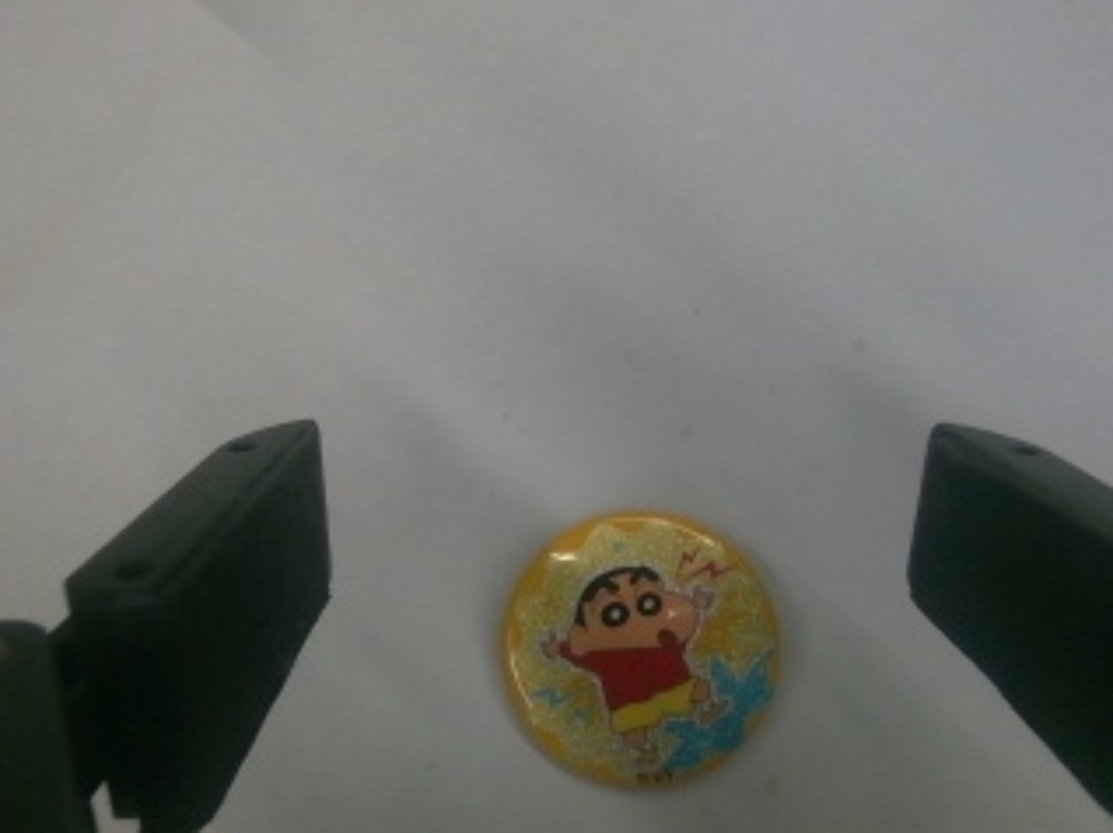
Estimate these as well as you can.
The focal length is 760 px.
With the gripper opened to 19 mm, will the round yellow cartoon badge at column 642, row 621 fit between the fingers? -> No.
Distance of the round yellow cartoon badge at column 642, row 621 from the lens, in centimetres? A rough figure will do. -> ~12 cm.
